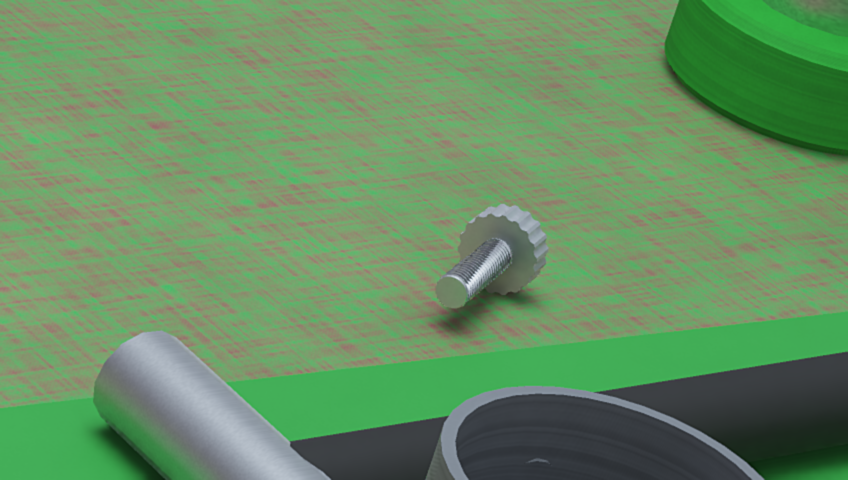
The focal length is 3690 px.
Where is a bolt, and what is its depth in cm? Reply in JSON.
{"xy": [494, 256], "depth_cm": 102.2}
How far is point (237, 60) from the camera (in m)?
1.131
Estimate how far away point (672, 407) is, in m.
0.953
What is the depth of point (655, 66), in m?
1.222
